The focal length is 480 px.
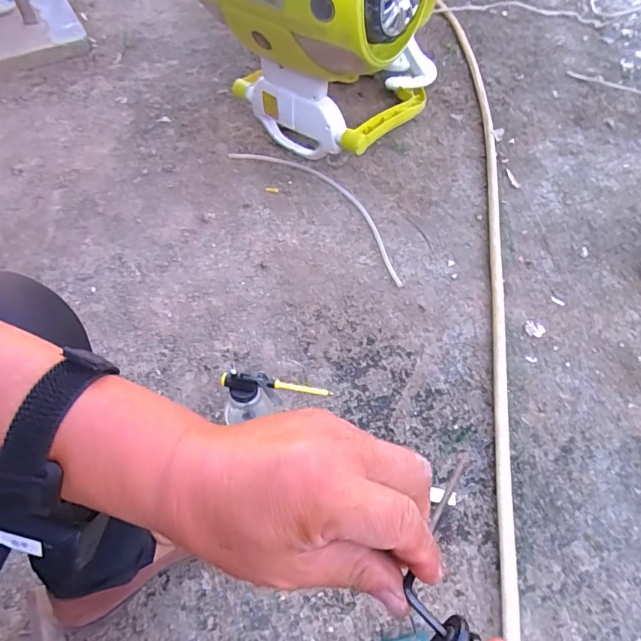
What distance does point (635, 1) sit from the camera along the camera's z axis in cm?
127.7

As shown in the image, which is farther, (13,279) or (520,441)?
(520,441)

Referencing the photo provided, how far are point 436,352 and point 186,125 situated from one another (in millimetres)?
954

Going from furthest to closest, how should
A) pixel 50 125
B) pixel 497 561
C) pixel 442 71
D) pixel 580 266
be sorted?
pixel 50 125
pixel 442 71
pixel 580 266
pixel 497 561

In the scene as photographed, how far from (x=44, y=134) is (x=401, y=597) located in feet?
5.184

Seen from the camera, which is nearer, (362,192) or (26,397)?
(26,397)

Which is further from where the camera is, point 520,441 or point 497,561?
point 520,441

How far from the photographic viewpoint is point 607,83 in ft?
3.809

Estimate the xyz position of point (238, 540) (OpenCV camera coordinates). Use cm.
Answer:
(-3.6, 9.7, 21.1)

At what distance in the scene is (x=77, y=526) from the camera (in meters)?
0.264

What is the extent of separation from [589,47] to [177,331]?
4.104 feet

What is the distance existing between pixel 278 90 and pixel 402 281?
0.514 metres

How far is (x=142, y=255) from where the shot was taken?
106.3 centimetres

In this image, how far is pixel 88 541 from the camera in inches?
10.74

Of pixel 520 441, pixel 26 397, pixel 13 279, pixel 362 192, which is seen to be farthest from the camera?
pixel 362 192

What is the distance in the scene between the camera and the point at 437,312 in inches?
35.46

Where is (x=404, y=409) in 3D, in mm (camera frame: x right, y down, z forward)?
(143, 151, 811)

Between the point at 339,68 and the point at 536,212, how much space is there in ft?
1.620

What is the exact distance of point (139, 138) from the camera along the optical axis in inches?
51.60

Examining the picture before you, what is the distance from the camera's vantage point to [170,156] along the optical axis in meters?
1.244

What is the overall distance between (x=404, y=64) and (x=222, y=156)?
0.492m

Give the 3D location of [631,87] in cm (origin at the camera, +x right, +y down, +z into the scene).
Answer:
(75.0, -56.3, 115.3)

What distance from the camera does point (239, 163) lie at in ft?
3.916
